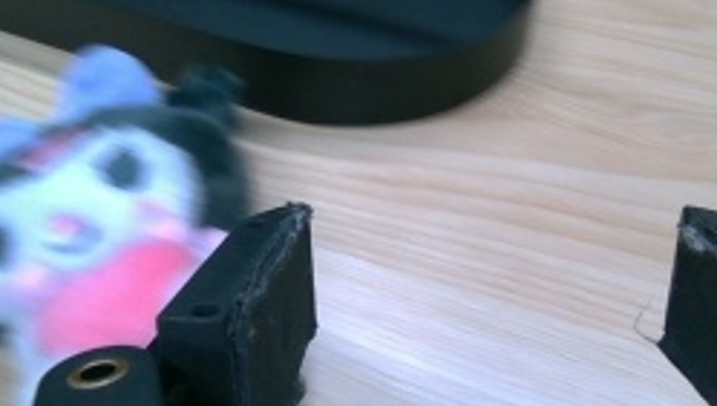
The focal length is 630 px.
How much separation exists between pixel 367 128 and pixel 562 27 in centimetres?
11.0

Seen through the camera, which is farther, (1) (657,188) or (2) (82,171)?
(1) (657,188)

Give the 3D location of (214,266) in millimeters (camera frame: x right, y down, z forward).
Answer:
(-19, 9, 86)

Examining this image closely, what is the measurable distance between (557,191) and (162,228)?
12.8 cm

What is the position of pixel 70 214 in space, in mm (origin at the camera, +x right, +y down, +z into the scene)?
(-60, 3, 140)

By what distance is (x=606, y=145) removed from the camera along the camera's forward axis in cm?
21.9

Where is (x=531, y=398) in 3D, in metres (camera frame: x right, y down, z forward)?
(0.045, 0.051, 0.156)

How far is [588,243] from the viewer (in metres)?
0.190

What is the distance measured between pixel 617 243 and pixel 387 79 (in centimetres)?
9.2

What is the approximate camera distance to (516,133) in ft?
0.735

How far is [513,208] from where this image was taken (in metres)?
0.200

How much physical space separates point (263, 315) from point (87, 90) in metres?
0.117

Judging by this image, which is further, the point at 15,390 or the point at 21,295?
the point at 15,390

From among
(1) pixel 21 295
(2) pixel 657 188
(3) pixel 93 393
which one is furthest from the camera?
(2) pixel 657 188

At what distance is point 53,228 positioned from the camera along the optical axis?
13.9 cm

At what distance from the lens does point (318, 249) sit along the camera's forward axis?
0.192 meters

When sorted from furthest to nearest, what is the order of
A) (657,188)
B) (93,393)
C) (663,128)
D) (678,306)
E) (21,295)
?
(663,128), (657,188), (21,295), (678,306), (93,393)

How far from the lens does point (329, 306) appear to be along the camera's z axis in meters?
0.177

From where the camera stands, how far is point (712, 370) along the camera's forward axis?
0.275 ft

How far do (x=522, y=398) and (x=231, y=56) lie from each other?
0.473 feet

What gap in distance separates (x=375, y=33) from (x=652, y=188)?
0.128 metres

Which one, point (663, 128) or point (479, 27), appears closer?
point (663, 128)

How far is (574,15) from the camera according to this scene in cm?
27.6
